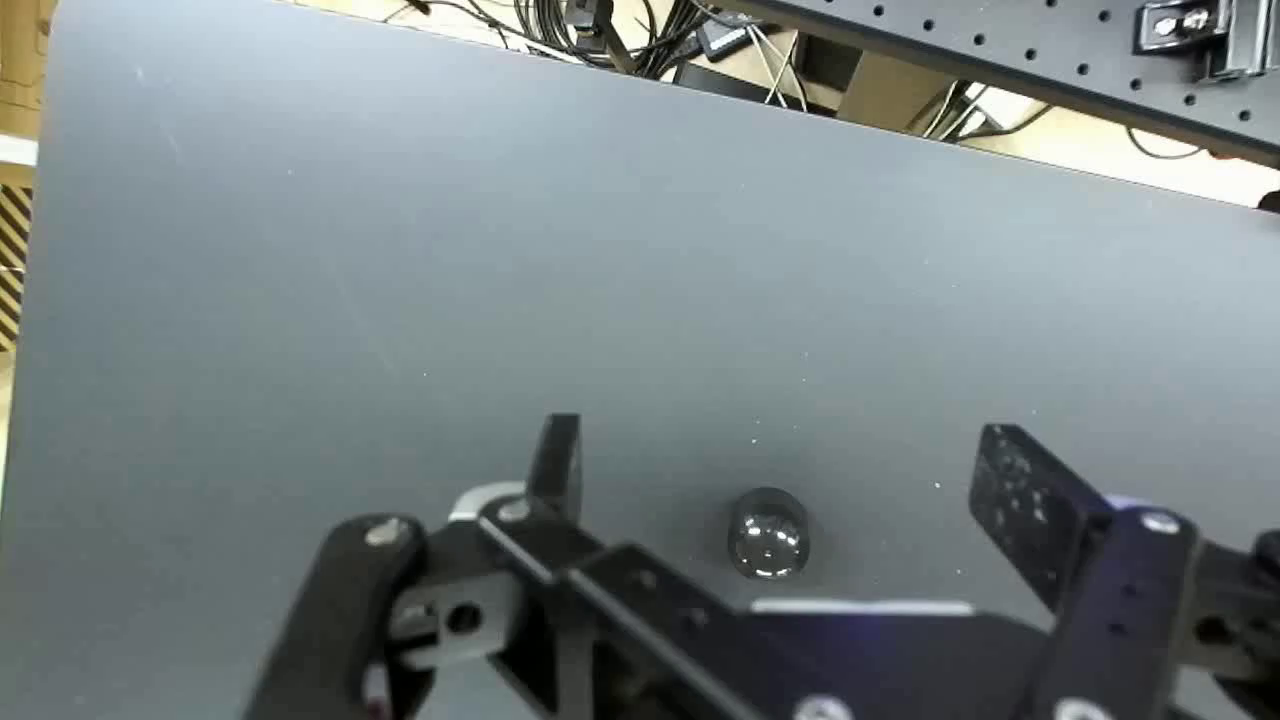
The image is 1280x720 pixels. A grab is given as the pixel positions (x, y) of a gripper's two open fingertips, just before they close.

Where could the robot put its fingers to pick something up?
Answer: [[714, 528], [823, 528]]

